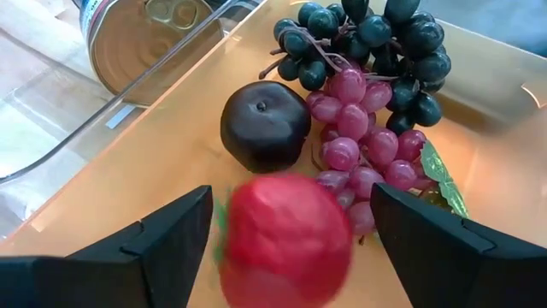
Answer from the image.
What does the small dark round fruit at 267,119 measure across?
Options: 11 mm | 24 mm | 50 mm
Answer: 50 mm
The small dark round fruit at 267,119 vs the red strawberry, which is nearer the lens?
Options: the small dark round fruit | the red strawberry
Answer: the red strawberry
